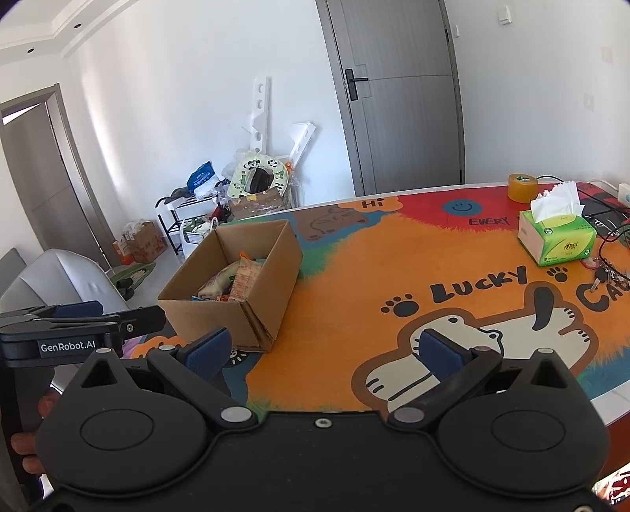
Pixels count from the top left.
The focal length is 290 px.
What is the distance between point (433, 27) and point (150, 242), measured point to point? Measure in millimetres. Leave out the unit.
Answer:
2868
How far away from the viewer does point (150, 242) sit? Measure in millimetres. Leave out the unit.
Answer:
2360
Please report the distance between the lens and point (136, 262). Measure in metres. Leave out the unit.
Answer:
2.421
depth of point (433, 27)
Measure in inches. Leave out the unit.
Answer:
55.6
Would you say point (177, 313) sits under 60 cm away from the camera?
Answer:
Yes.
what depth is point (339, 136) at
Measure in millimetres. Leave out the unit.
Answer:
1925
